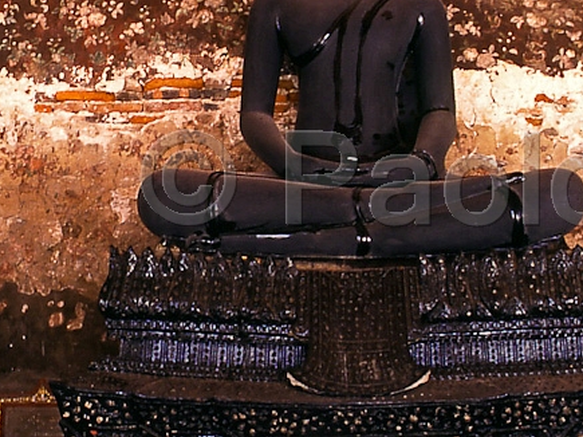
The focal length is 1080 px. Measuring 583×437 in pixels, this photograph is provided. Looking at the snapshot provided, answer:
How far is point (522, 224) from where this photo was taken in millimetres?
3504

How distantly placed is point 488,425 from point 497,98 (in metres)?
1.79

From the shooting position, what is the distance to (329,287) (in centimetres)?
354

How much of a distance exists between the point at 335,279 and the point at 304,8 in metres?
1.23

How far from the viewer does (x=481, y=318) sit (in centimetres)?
330

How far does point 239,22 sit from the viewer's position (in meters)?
4.69

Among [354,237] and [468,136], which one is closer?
[354,237]

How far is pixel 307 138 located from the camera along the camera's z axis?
408cm

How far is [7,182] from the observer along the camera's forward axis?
4577 millimetres

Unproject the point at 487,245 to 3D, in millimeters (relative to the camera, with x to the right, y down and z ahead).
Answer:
(649, 90, 3554)

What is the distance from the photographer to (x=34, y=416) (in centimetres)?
429

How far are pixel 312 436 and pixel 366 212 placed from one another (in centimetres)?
76

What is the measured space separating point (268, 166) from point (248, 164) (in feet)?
1.27

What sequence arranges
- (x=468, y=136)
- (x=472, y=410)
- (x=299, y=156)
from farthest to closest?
(x=468, y=136) → (x=299, y=156) → (x=472, y=410)

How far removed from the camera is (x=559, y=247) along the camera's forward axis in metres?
3.51

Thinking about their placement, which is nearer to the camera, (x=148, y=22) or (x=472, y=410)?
(x=472, y=410)

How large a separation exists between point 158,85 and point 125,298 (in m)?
1.53

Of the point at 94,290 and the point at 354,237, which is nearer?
the point at 354,237

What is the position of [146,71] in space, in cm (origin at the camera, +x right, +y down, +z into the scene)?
(-62, -63, 465)

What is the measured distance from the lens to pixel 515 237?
139 inches

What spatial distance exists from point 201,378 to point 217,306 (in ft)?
0.74

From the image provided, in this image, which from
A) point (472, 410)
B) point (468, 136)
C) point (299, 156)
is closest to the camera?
point (472, 410)

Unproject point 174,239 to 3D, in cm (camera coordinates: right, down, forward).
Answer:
(-39, 7, 363)
